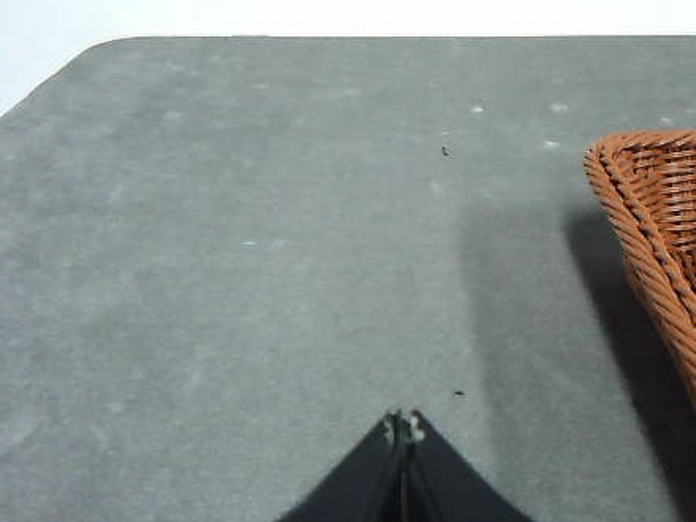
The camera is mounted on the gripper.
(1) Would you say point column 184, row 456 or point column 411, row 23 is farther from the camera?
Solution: point column 411, row 23
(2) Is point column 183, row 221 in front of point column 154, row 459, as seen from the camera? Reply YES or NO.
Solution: NO
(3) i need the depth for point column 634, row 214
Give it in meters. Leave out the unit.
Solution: 0.294
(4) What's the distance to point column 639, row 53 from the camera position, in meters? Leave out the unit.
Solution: 0.672
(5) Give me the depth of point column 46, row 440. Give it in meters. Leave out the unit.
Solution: 0.287
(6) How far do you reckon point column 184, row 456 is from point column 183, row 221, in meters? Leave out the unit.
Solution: 0.187
